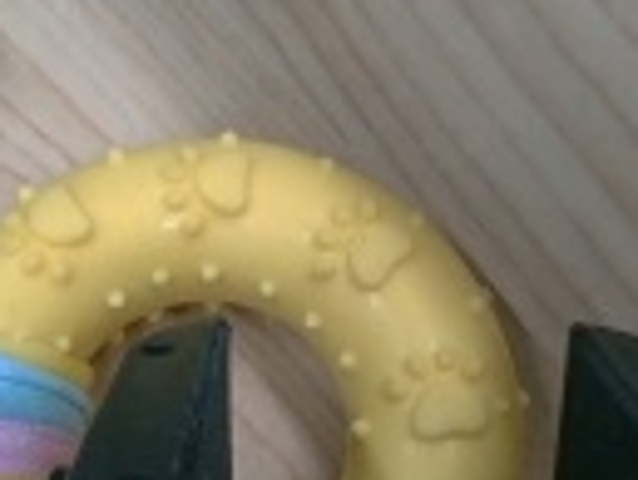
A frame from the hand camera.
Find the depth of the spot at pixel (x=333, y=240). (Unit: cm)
11.7 centimeters
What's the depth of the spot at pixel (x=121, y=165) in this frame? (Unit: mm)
108 millimeters
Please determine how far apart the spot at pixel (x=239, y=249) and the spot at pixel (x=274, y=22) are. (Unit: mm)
42 millimeters
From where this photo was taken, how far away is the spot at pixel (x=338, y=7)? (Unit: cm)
14.6 centimeters
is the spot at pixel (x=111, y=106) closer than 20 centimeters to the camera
yes
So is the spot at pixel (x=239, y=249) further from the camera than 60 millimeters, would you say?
yes
